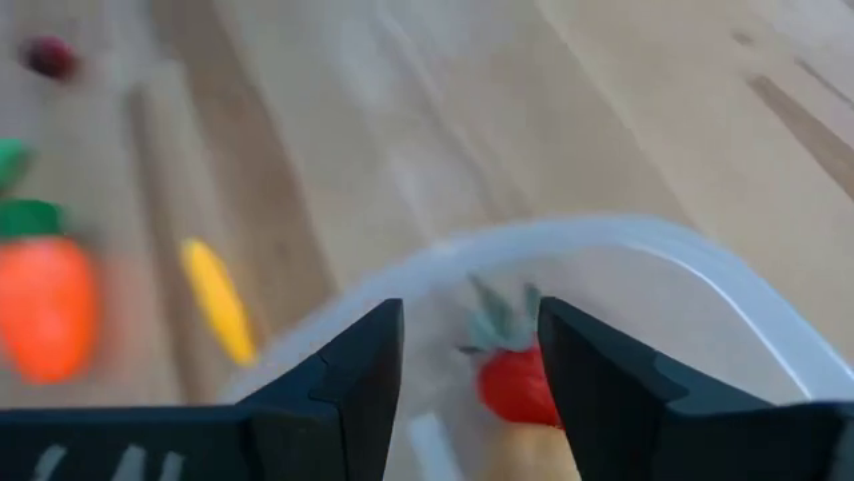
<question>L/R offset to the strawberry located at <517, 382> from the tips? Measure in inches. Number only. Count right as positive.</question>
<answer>0.7</answer>
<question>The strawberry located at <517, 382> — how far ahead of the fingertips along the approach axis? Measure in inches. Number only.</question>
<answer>1.1</answer>
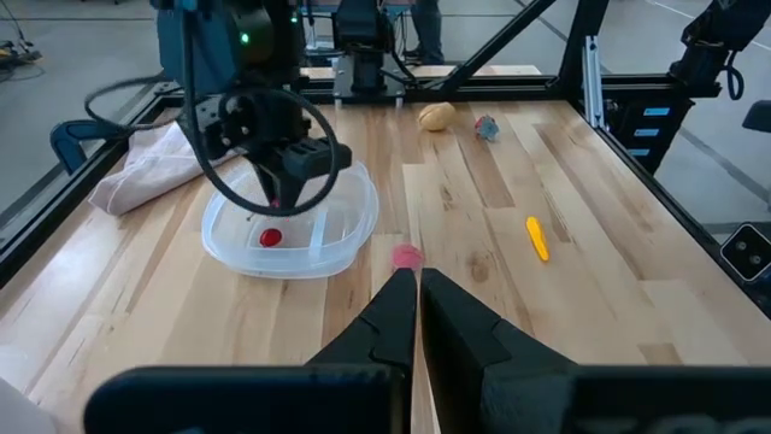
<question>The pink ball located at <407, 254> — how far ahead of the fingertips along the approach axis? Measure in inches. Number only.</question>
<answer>10.9</answer>
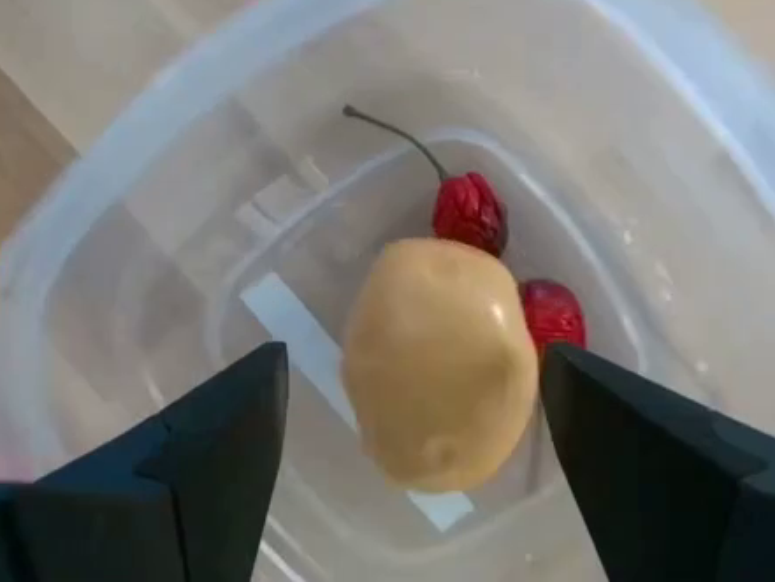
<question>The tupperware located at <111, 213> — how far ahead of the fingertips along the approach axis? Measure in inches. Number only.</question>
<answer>2.4</answer>
